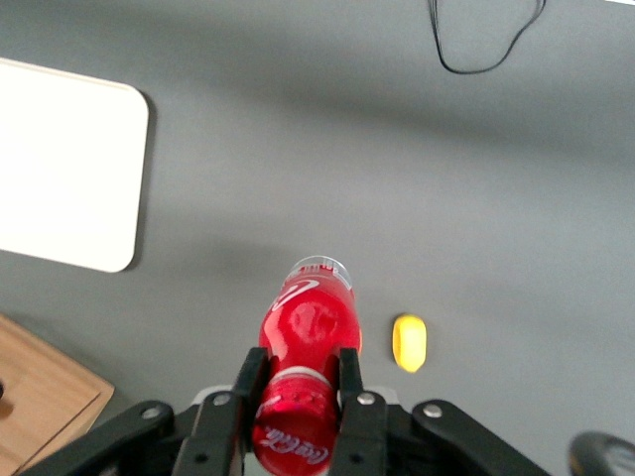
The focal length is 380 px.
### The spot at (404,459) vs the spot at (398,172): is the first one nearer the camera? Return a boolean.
True

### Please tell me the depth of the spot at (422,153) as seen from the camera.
It's roughly 52.4cm from the lens.

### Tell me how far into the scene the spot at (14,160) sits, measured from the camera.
Around 54.5cm.

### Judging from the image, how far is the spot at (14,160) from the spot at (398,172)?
Approximately 54.9cm.

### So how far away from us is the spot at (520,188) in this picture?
53.0cm from the camera.

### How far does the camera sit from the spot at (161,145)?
Close to 53.4cm.

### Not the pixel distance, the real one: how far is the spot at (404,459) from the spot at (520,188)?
The distance is about 51.7cm.

